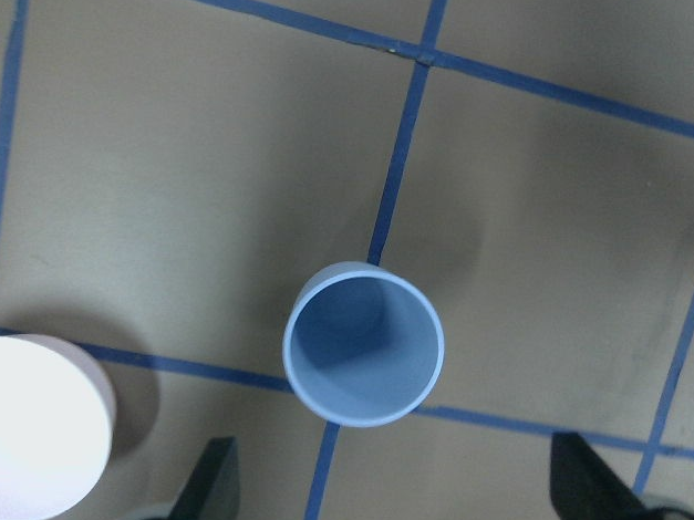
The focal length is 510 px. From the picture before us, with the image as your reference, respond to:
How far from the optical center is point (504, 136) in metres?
0.383

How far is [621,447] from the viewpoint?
43.7 cm

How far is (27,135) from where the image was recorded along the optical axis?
361 mm

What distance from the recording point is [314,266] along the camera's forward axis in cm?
39.1

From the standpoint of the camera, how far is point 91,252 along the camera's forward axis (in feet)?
1.237

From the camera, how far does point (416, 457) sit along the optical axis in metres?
0.427

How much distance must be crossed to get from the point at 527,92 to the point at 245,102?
0.207 m

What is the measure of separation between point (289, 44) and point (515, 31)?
6.44 inches

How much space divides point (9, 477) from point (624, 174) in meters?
0.509

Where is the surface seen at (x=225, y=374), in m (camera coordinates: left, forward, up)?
(0.093, 0.394, -0.088)

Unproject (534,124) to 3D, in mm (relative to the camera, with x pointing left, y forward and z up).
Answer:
(-140, 383, 102)

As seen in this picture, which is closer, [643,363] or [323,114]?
[323,114]

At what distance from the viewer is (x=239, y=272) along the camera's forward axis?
0.387m

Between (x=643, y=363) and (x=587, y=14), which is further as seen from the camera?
(x=643, y=363)

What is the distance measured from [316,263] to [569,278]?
0.202 m

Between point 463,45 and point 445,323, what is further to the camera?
point 445,323

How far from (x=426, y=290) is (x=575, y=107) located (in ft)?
0.581

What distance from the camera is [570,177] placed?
0.392 metres

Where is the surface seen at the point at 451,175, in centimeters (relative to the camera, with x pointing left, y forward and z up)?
(-7.9, 38.6, 6.4)

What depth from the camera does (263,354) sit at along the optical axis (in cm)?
39.8

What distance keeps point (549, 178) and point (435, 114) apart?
0.102 meters
